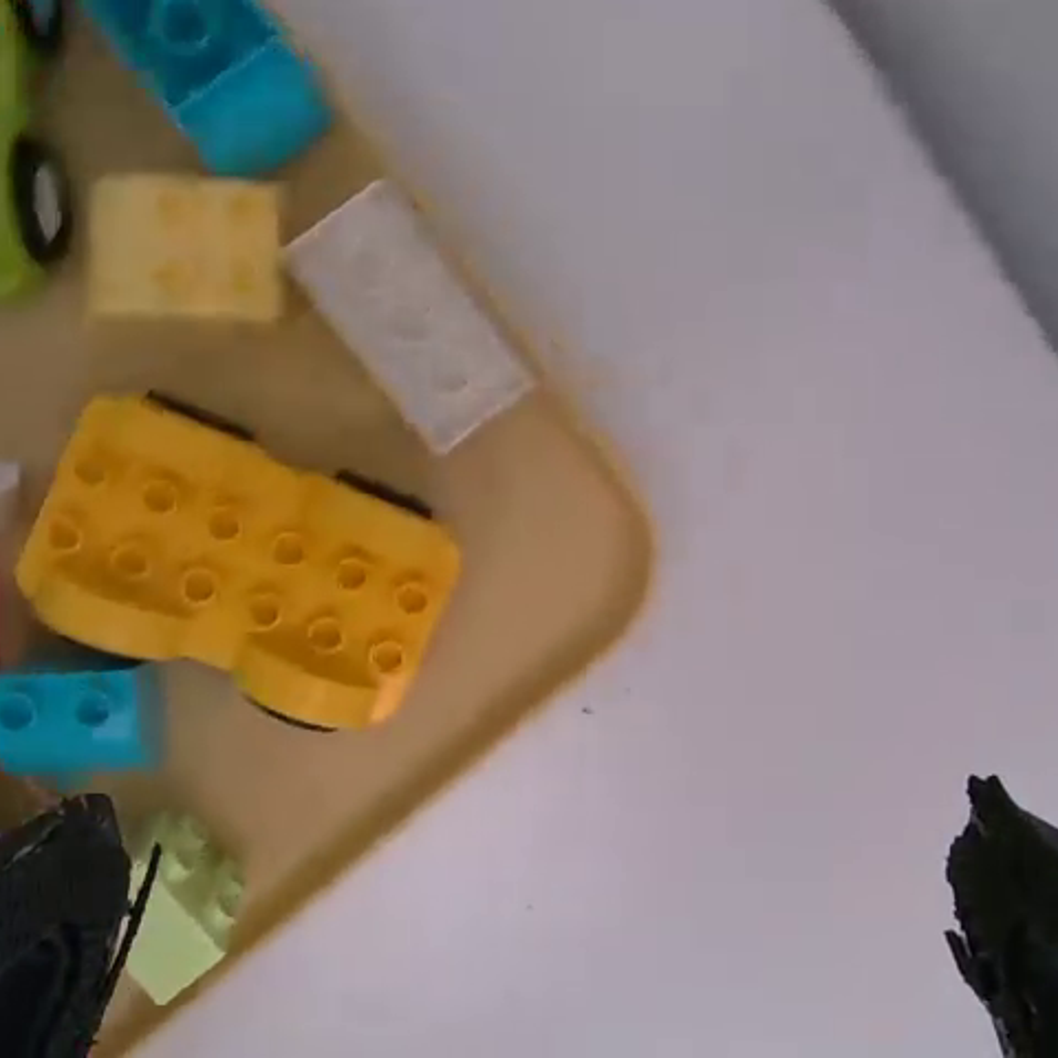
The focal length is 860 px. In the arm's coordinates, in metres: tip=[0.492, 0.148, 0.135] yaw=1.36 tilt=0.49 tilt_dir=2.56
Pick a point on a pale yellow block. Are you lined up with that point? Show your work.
Pale yellow block: at (186, 247)
Where the gripper would land: (437, 659)
Gap right in the picture ~ -0.061 m
Gap up in the picture ~ 0.104 m
Picture right, in the arm's axes = (cos(yaw), sin(yaw)) = (cos(1.36), sin(1.36)) = (0.209, 0.978)
Picture up, in the arm's axes = (-sin(yaw), cos(yaw)) = (-0.978, 0.209)
Move = gap right * picture right + gap up * picture up = -0.061 * (0.209, 0.978) + 0.104 * (-0.978, 0.209) = (-0.114, -0.038) m
Goal = tip + move = (0.492, 0.148) + (-0.114, -0.038) = (0.378, 0.110) m
Distance to move = sqrt((-0.114)**2 + (-0.038)**2) = 0.120 m
Lined up (within 0.02 m)? 0.120 >= 0.02, so no
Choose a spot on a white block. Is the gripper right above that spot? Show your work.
White block: at (411, 316)
Where the gripper would land: (437, 659)
Gap right in the picture ~ -0.008 m
Gap up in the picture ~ 0.091 m
Picture right, in the arm's axes = (cos(yaw), sin(yaw)) = (cos(1.36), sin(1.36)) = (0.209, 0.978)
Picture up, in the arm's axes = (-sin(yaw), cos(yaw)) = (-0.978, 0.209)
Move = gap right * picture right + gap up * picture up = -0.008 * (0.209, 0.978) + 0.091 * (-0.978, 0.209) = (-0.091, 0.011) m
Goal = tip + move = (0.492, 0.148) + (-0.091, 0.011) = (0.401, 0.159) m
Distance to move = sqrt((-0.091)**2 + 0.011**2) = 0.092 m
Lined up (within 0.02 m)? 0.092 >= 0.02, so no
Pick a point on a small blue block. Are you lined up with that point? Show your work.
Small blue block: at (76, 719)
Where the gripper would land: (437, 659)
Gap right in the picture ~ -0.084 m
Gap up in the picture ~ -0.007 m
Picture right, in the arm's axes = (cos(yaw), sin(yaw)) = (cos(1.36), sin(1.36)) = (0.209, 0.978)
Picture up, in the arm's axes = (-sin(yaw), cos(yaw)) = (-0.978, 0.209)
Move = gap right * picture right + gap up * picture up = -0.084 * (0.209, 0.978) + (-0.007) * (-0.978, 0.209) = (-0.011, -0.084) m
Goal = tip + move = (0.492, 0.148) + (-0.011, -0.084) = (0.481, 0.064) m
Distance to move = sqrt((-0.011)**2 + (-0.084)**2) = 0.085 m
Lined up (within 0.02 m)? 0.085 >= 0.02, so no
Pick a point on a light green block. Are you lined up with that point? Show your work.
Light green block: at (186, 904)
Where the gripper would land: (437, 659)
Gap right in the picture ~ -0.063 m
Gap up in the picture ~ -0.055 m
Picture right, in the arm's axes = (cos(yaw), sin(yaw)) = (cos(1.36), sin(1.36)) = (0.209, 0.978)
Picture up, in the arm's axes = (-sin(yaw), cos(yaw)) = (-0.978, 0.209)
Move = gap right * picture right + gap up * picture up = -0.063 * (0.209, 0.978) + (-0.055) * (-0.978, 0.209) = (0.041, -0.073) m
Goal = tip + move = (0.492, 0.148) + (0.041, -0.073) = (0.533, 0.075) m
Distance to move = sqrt(0.041**2 + (-0.073)**2) = 0.084 m
Lined up (within 0.02 m)? 0.084 >= 0.02, so no
